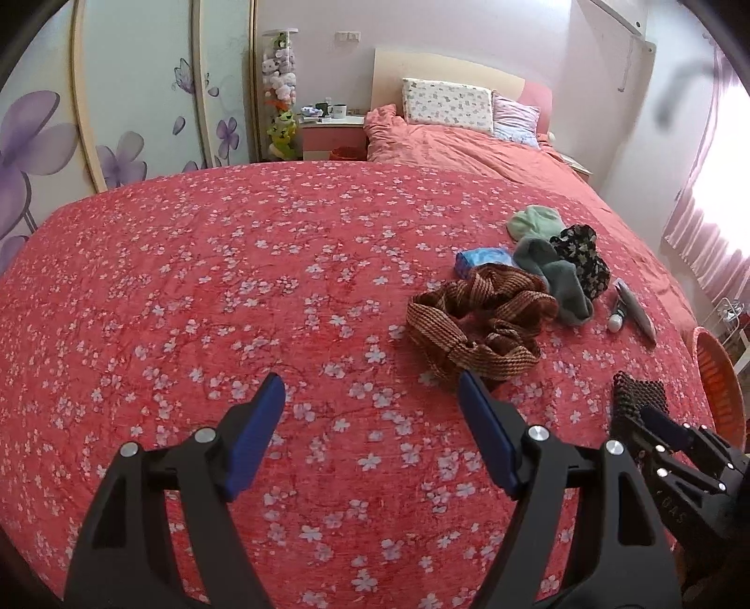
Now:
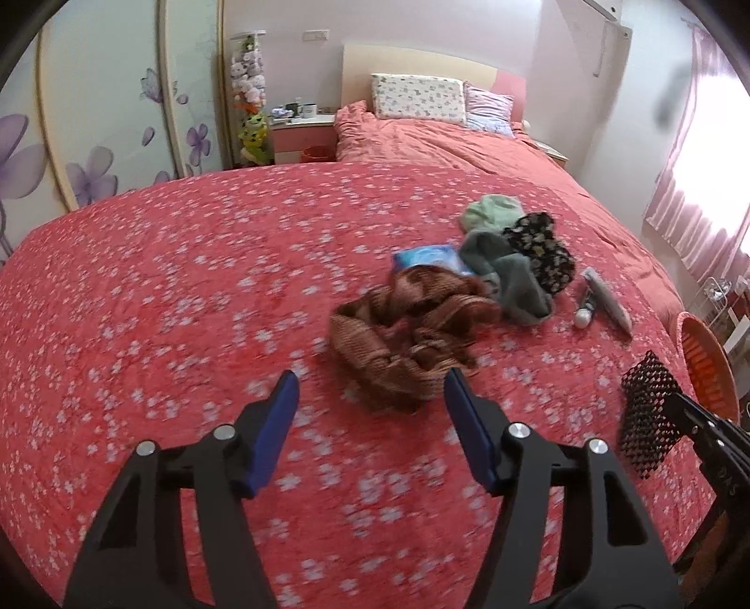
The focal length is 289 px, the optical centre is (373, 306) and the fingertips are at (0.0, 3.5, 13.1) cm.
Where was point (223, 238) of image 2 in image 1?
[283, 225]
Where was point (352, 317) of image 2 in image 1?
[431, 306]
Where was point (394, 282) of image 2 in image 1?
[469, 277]
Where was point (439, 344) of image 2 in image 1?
[513, 333]
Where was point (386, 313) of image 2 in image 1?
[464, 304]
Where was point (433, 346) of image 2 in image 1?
[507, 335]
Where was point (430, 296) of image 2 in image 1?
[501, 291]
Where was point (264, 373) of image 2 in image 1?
[341, 356]
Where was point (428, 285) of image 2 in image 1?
[497, 281]
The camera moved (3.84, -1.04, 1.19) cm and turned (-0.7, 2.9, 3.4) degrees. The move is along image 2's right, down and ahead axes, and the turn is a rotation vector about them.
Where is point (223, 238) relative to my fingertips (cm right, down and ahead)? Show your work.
In image 1: (283, 225)
Lens distortion: too large to triangulate
Depth ≈ 24.4 cm
Right of the camera ≈ -14.3 cm
Down from the camera ≈ -6.6 cm
Offset = (right, down, depth) - fingertips = (-14.3, -6.6, 24.4) - (0.0, 3.5, 13.1) = (-14.3, -10.1, 11.3) cm
Between the fingers? no
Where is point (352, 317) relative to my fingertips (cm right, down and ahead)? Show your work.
In image 1: (431, 306)
Lens distortion: small
Without the rotation = (431, 306) rotated by (0.7, -2.9, -3.4) degrees = (416, 300)
Shift in x = 416 - 352 = 64 px
Pixels from centre = 416 - 373 = 43 px
Depth = (focal length · move right - pixels from centre · move ahead) / shift = (289 · 3.84 - 43 · 1.19) / 64 = (1109.76 - 51.17) / 64 = 1058.59 / 64 = 16.5 cm
Right of the camera = (x - centre x) · depth / focal length = (352 - 373) · 16.5 / 289 = -1.2 cm
Down from the camera = (y - centre y) · depth / focal length = (317 - 306) · 16.5 / 289 = 0.6 cm
Offset = (right, down, depth) - fingertips = (-1.2, 0.6, 16.5) - (0.0, 3.5, 13.1) = (-1.2, -2.9, 3.4) cm
Between the fingers? no
